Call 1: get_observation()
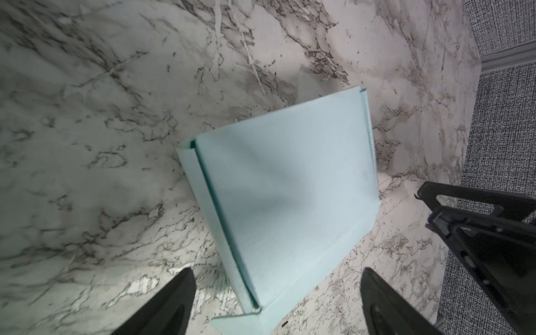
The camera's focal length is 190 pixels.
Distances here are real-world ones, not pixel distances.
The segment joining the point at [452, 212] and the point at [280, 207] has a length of 0.12 m.
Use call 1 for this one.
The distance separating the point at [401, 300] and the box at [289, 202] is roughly 0.07 m.
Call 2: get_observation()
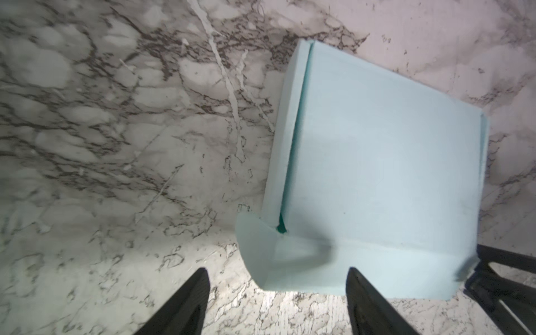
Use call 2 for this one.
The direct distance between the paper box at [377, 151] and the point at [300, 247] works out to 0.07 m.
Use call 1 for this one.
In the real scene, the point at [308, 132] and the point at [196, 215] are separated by 0.10 m, point to point.
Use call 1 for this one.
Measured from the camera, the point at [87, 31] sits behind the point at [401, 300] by 0.02 m.
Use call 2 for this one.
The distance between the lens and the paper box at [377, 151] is 0.12 m.
